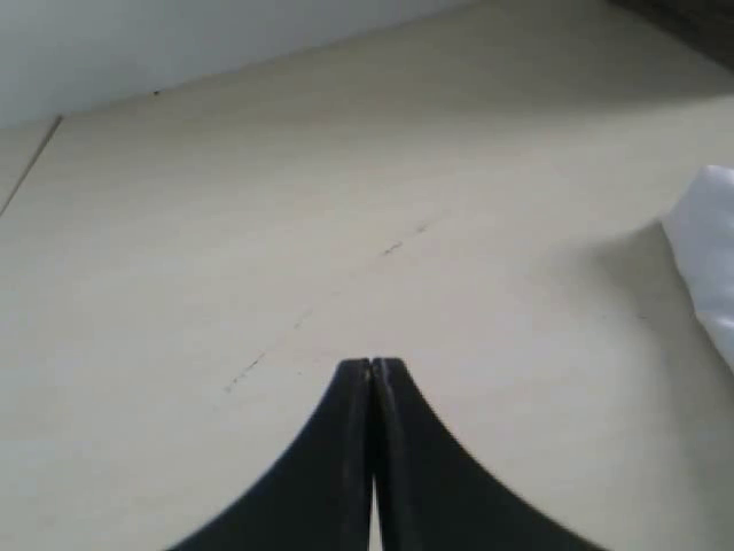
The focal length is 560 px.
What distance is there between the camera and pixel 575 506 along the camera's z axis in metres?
0.233

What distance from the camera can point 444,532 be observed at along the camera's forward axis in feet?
0.199

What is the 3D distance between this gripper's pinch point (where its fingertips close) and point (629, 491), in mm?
169

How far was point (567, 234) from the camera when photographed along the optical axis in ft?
1.128

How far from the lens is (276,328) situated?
0.344 m

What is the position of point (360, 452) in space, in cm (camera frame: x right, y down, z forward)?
(-0.1, 2.9, 8.1)

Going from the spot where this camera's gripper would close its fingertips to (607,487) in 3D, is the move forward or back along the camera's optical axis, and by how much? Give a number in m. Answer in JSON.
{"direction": "forward", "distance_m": 0.116}

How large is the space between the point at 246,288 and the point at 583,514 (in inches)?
9.32

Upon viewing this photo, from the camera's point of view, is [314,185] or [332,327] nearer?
[332,327]

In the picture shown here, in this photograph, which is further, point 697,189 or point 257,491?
point 697,189

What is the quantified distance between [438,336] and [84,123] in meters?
0.515

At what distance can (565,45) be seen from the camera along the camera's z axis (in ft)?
1.678

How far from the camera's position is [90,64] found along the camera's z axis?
0.622 meters

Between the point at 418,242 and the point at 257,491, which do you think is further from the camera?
the point at 418,242

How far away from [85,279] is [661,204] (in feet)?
1.306

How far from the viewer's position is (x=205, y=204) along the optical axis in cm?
46.1

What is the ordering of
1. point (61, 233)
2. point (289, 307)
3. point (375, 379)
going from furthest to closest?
point (61, 233) → point (289, 307) → point (375, 379)

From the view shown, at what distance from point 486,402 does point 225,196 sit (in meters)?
0.281

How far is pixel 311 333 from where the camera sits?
0.334 m

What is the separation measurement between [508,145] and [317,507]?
0.391m

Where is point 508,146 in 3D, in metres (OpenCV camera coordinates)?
(0.108, -0.077, 0.423)

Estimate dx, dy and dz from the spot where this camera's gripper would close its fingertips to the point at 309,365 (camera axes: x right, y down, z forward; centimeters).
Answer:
(-3.3, 3.3, 19.8)

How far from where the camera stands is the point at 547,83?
0.474 metres

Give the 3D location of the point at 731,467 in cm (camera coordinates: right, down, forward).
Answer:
(14.8, 8.8, 23.0)

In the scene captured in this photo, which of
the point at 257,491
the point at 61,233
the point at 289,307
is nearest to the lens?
the point at 257,491

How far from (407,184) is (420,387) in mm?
175

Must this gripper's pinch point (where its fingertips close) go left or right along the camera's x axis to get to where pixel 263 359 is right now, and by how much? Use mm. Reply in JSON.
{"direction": "left", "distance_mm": 61}
